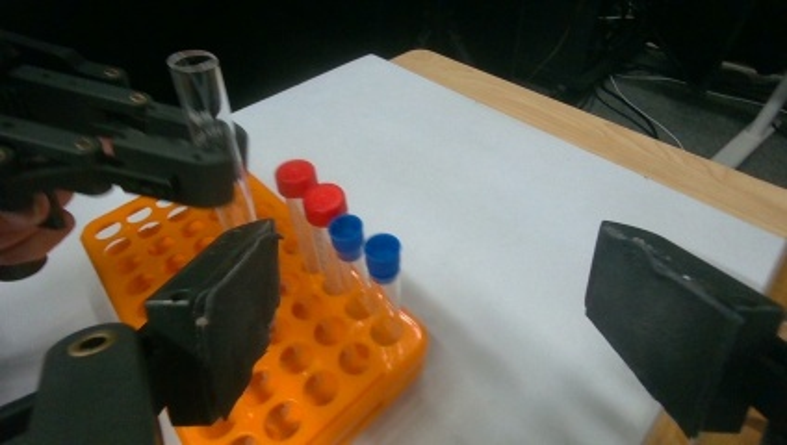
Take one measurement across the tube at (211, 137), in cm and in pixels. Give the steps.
Real size ≈ 1.4 cm
Edge pixels: (196, 142), (235, 131)
Size in the image = √((235 - 196)² + (142 - 131)²) = 41 px
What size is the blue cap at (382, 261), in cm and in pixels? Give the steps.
Real size ≈ 2.1 cm
Edge pixels: (382, 234), (382, 282)
Size in the image = 282 - 234 = 48 px
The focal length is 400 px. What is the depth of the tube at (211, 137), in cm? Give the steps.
Depth = focal length · real size / size in the image = 400 · 1.4 / 41 = 13.7 cm
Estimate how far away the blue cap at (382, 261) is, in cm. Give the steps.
Depth = focal length · real size / size in the image = 400 · 2.1 / 48 = 17.5 cm
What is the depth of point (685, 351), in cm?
6.8
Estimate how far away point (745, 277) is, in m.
0.285
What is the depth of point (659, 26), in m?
1.678
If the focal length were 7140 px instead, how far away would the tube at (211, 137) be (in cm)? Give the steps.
Depth = focal length · real size / size in the image = 7140 · 1.4 / 41 = 243.8 cm
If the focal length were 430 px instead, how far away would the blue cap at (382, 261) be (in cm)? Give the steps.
Depth = focal length · real size / size in the image = 430 · 2.1 / 48 = 18.8 cm
